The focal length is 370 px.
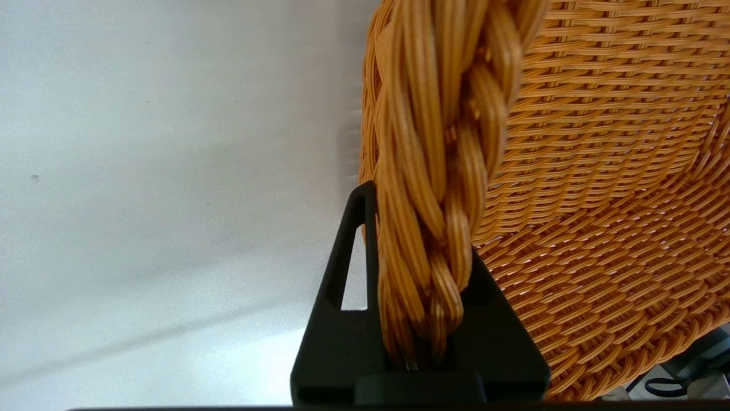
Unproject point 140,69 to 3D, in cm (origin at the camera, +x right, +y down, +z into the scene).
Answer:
(-7.5, -4.6, 11.8)

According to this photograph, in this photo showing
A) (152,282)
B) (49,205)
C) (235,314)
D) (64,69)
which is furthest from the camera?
(235,314)

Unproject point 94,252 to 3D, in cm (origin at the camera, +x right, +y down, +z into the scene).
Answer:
(-11.2, 1.7, 14.8)

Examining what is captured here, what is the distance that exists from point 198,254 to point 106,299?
0.144 feet

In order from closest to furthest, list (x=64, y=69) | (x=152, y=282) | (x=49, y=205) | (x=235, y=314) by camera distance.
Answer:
(x=64, y=69) → (x=49, y=205) → (x=152, y=282) → (x=235, y=314)

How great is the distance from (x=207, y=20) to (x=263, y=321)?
16.0 cm

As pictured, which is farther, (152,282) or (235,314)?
(235,314)

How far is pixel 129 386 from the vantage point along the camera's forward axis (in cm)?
20.2

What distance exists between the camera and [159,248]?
159 mm

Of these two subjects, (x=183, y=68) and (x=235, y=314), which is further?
(x=235, y=314)

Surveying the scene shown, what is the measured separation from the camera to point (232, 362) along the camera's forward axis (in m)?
0.225

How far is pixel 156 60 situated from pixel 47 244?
0.275ft

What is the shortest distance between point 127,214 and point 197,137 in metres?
0.043

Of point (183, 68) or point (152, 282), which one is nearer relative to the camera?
point (183, 68)

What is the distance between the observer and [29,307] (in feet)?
0.495

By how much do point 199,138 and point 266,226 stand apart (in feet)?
0.173

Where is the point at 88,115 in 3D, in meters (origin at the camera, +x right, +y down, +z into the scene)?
(-0.093, -0.031, 0.119)

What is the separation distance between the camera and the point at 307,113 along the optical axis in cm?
15.0

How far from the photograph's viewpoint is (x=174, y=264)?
16.7cm

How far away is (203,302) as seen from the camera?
0.615 ft

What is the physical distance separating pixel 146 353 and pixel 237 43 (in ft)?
0.541

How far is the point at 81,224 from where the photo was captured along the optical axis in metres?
0.139

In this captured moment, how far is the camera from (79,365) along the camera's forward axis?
0.588ft
